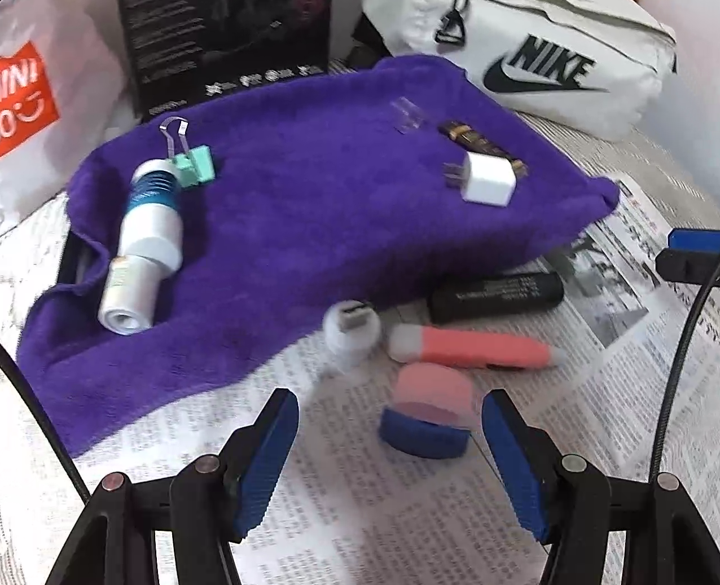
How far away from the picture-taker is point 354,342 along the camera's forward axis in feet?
0.453

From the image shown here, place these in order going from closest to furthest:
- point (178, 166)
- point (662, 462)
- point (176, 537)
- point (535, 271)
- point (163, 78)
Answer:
point (176, 537) < point (662, 462) < point (535, 271) < point (178, 166) < point (163, 78)

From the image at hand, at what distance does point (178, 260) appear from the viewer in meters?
0.167

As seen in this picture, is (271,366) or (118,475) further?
(271,366)

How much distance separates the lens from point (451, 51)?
269 millimetres

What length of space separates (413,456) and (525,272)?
4.49 inches

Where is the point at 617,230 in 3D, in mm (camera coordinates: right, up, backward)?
(198, 51, -212)

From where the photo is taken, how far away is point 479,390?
14.7cm

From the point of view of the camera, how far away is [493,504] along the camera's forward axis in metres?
0.116

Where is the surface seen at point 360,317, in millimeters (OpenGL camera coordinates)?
(0, -10, -140)

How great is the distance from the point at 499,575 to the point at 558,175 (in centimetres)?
24.3

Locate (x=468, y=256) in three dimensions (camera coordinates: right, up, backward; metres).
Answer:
(0.052, 0.017, -0.161)

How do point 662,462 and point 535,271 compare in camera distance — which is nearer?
point 662,462

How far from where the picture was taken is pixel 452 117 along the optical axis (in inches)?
10.72

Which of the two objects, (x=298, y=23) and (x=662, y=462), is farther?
(x=298, y=23)

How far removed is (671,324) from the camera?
0.540ft

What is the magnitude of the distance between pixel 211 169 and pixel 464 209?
17.4 cm

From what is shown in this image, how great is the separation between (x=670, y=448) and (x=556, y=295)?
11.4cm

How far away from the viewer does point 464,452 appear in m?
0.122

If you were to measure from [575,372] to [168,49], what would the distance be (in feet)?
1.364

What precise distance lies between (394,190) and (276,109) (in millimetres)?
133

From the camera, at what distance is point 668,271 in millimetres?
132

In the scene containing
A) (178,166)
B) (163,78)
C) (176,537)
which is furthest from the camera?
(163,78)
